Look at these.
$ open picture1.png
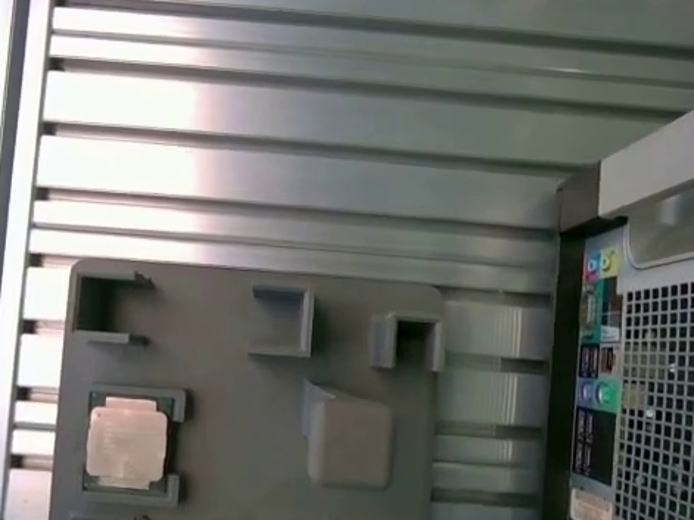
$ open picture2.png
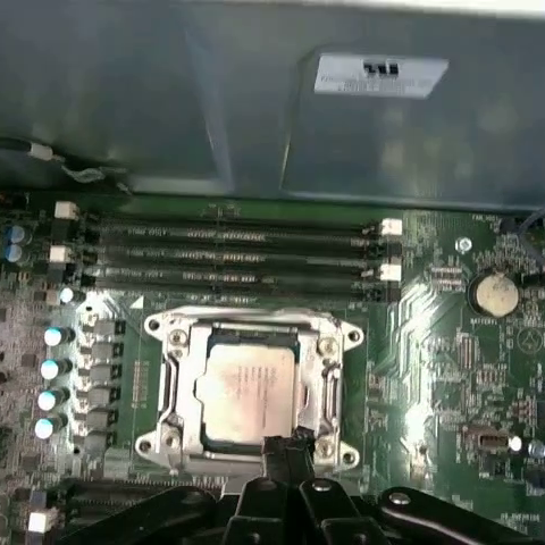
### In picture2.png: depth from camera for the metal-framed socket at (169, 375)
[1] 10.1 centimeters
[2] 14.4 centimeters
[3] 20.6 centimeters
[3] 20.6 centimeters

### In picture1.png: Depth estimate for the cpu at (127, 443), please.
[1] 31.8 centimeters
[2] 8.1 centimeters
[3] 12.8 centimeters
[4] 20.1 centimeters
[1] 31.8 centimeters

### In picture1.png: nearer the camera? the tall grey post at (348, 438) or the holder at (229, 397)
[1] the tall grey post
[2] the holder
[1] the tall grey post

